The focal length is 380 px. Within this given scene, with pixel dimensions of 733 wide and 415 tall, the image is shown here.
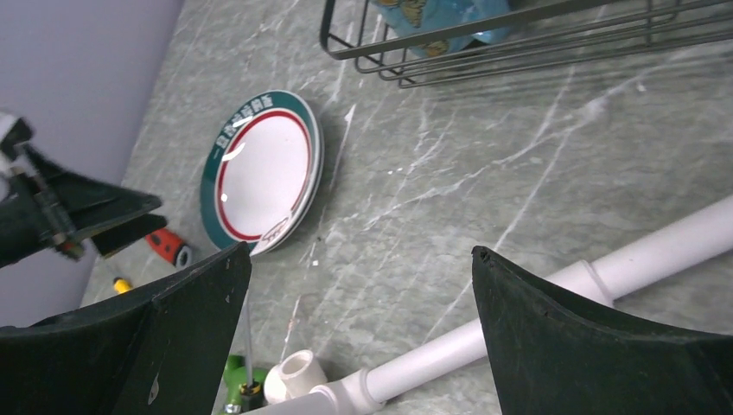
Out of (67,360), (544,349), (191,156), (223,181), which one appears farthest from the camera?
(191,156)

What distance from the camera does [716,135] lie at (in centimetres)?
23.5

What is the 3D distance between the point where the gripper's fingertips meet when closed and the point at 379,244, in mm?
204

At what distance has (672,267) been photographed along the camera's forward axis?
0.21 meters

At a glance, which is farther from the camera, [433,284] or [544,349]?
[433,284]

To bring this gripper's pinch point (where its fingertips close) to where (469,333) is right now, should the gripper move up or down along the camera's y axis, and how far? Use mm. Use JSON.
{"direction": "down", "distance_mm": 71}

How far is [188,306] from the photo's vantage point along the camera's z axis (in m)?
0.10

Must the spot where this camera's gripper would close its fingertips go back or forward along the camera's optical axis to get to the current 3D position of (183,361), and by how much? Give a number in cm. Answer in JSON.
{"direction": "back", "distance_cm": 5.1}

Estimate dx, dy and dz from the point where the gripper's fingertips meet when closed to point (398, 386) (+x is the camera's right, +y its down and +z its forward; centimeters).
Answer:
(2.4, 11.8, 13.4)

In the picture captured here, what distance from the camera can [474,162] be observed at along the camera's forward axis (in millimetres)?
320

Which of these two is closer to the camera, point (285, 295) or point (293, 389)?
point (293, 389)

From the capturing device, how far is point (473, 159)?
32.1 cm

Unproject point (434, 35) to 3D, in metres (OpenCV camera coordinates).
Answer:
(0.039, -0.108, 0.238)

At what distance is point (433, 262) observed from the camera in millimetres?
319

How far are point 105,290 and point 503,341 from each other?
723 mm

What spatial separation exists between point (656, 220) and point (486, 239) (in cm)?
11.2

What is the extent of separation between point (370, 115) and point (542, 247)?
0.709 feet

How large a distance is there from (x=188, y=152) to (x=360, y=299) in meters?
0.40

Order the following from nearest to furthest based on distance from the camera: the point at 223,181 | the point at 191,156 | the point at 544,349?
the point at 544,349 → the point at 223,181 → the point at 191,156

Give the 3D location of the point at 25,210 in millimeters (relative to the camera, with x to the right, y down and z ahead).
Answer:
(-313, 4, 334)

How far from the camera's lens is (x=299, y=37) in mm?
494

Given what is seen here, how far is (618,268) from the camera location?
22.1cm

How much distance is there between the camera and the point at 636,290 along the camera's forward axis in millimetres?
222

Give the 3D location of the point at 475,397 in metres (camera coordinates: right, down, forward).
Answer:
(0.076, 0.142, 0.276)

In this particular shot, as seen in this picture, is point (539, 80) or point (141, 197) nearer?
point (539, 80)

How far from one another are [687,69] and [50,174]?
1.747 ft

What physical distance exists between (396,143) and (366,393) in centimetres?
22.3
